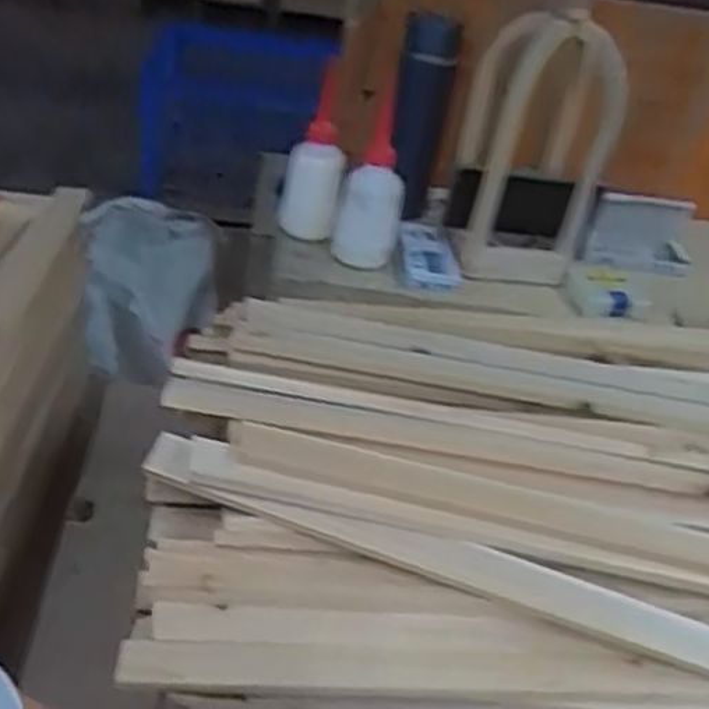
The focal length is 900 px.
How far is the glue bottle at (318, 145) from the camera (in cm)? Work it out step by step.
Opposite edges: (336, 59), (297, 239)
True size ≈ 19.5 cm
Size in pixels = √((336 - 297)² + (239 - 59)²) = 184 px
Distance = focal length × true size / size in pixels = 900 × 19.5 / 184 = 95.4 cm
